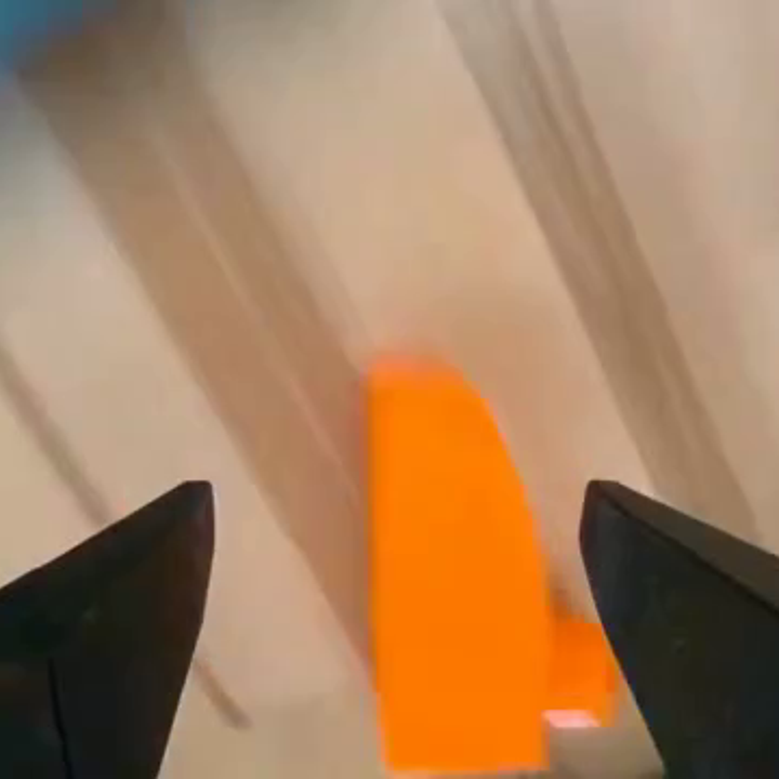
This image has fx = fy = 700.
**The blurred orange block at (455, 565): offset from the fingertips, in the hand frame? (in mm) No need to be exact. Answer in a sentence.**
The three-part move needed to put the fingertips on the blurred orange block at (455, 565) is 18 mm to the right, 42 mm down and 46 mm forward.

